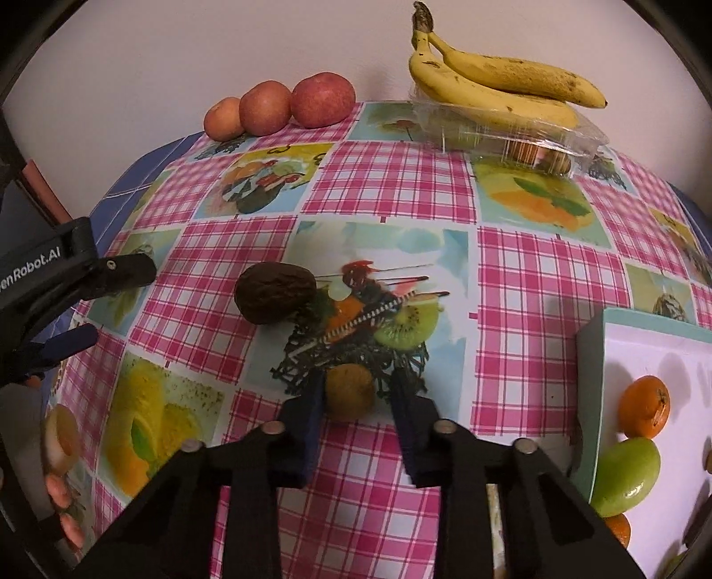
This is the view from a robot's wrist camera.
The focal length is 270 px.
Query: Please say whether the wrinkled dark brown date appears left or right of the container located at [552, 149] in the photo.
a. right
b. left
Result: b
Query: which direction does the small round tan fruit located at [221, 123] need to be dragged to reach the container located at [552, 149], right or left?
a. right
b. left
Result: a
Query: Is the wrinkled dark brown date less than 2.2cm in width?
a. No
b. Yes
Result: a
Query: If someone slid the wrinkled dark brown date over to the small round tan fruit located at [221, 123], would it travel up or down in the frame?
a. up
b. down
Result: a
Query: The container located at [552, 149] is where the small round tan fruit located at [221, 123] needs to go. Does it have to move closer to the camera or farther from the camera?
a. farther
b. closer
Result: b
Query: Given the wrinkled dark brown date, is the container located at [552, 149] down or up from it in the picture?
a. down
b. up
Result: b
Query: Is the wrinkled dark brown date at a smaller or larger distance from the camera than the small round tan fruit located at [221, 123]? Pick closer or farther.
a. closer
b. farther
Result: a
